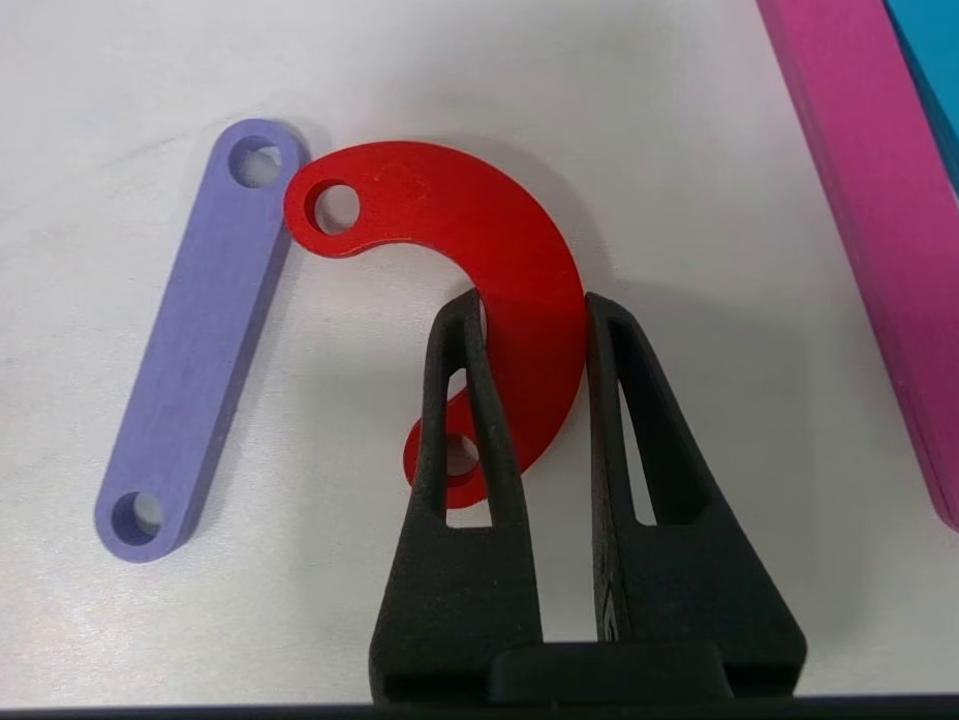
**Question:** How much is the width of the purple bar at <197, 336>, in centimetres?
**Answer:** 2.0 centimetres

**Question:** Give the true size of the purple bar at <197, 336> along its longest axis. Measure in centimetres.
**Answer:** 8.9 centimetres

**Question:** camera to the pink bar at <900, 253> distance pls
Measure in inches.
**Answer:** 4.7 inches

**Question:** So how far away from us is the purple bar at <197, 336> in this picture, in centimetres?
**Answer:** 12.7 centimetres

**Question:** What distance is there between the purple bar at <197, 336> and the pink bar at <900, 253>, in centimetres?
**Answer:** 13.0 centimetres

